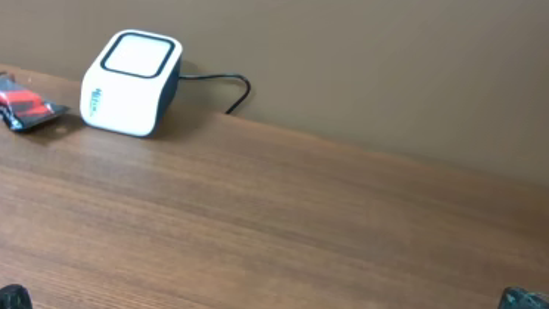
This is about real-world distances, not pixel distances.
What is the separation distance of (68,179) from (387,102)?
1.309ft

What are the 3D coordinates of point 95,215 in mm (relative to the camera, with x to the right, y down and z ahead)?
(-154, 52, 411)

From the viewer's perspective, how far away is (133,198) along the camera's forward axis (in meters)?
0.440

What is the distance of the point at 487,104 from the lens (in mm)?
613

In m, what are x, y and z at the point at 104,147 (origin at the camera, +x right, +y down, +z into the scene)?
(-0.184, -0.008, 0.511)

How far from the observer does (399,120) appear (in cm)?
63.9

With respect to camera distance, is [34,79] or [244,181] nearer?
[244,181]

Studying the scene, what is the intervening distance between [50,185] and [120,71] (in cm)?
16.1

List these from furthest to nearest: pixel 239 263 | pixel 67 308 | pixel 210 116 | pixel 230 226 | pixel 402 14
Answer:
1. pixel 210 116
2. pixel 402 14
3. pixel 230 226
4. pixel 239 263
5. pixel 67 308

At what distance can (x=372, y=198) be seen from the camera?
523 mm

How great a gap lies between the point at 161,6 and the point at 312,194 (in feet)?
1.044

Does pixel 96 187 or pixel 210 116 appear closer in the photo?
pixel 96 187

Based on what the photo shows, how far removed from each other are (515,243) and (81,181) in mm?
437

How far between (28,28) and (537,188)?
0.719 meters

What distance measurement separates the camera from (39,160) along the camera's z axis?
1.535 ft

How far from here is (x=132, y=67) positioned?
1.787ft

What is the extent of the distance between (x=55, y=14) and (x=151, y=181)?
1.071ft

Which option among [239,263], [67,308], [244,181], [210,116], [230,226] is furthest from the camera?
[210,116]

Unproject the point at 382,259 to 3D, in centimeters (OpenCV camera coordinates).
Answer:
(9.6, 9.3, 43.3)

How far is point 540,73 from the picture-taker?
0.586 metres

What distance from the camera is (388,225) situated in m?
0.484

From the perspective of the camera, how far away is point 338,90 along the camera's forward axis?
0.633 meters
